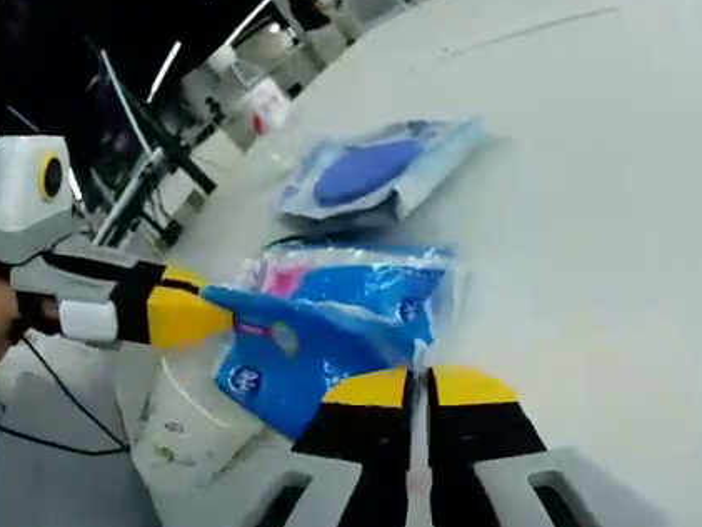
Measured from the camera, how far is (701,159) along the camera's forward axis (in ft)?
0.319

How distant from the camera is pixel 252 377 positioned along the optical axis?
17.0cm

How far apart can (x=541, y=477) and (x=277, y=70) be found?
4.968 metres

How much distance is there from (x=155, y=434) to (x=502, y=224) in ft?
0.733

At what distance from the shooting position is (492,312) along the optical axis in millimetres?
143

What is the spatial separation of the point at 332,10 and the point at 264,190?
3.397 m

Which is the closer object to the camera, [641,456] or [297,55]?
[641,456]

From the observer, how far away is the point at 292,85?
4.271 meters

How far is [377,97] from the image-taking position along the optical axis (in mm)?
421

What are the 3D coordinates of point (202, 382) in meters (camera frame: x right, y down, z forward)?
(-0.080, 0.065, 0.170)

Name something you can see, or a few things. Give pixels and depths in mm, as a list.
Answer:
- tissue pack (334, 319): 148 mm
- white paper cup (194, 422): 158 mm

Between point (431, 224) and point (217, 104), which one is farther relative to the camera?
point (217, 104)

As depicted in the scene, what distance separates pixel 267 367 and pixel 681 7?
0.433 m

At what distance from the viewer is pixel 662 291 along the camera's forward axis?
9.2cm

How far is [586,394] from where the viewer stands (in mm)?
96

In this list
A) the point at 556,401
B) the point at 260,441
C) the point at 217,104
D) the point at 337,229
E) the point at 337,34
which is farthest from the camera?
the point at 217,104

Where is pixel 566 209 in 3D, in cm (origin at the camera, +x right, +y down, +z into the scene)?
(10.2, -2.4, 14.4)

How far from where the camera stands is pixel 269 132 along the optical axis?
37.8cm
